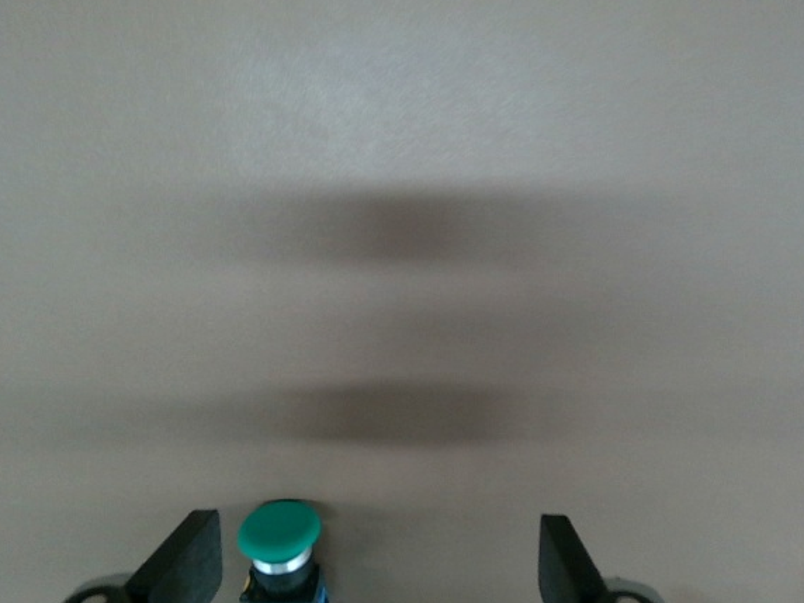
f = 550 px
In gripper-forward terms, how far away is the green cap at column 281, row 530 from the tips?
8.9 cm.

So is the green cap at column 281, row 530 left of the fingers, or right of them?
Left.

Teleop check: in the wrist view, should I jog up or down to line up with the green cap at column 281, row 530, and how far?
4.6 cm down.

